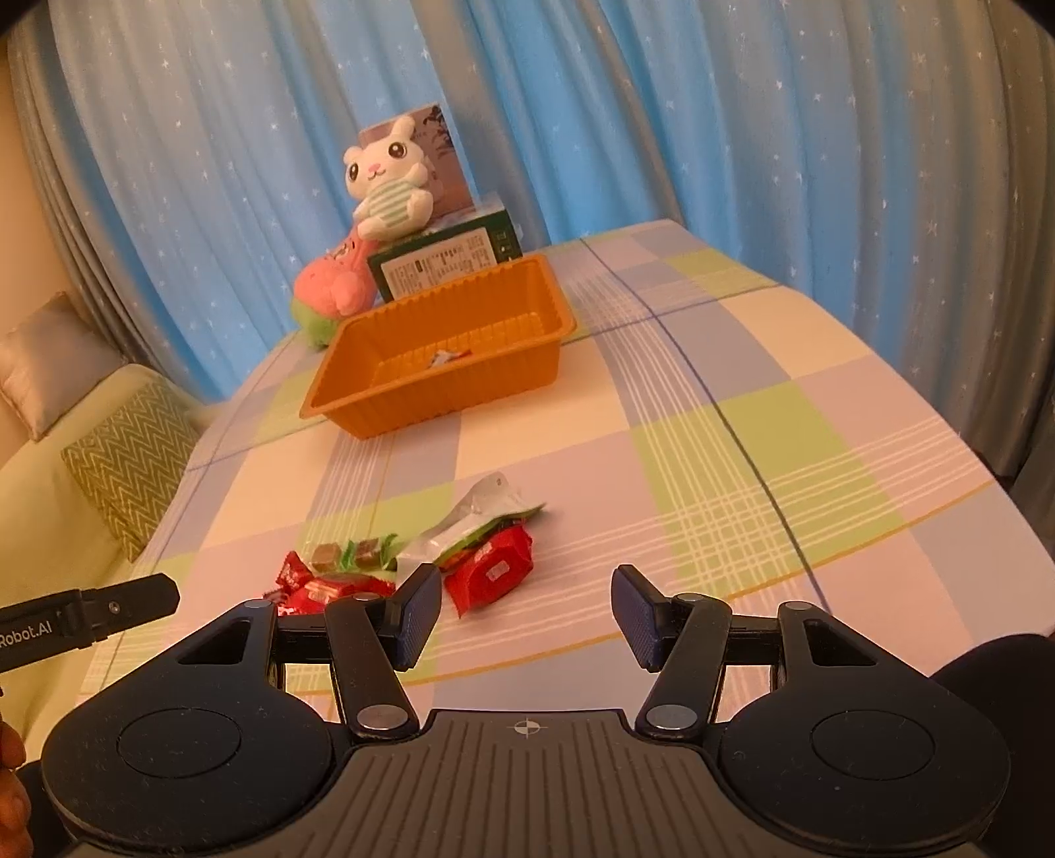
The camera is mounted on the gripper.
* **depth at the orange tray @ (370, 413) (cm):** 46
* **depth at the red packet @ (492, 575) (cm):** 28
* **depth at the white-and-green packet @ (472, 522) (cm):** 33
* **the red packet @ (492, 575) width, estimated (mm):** 32
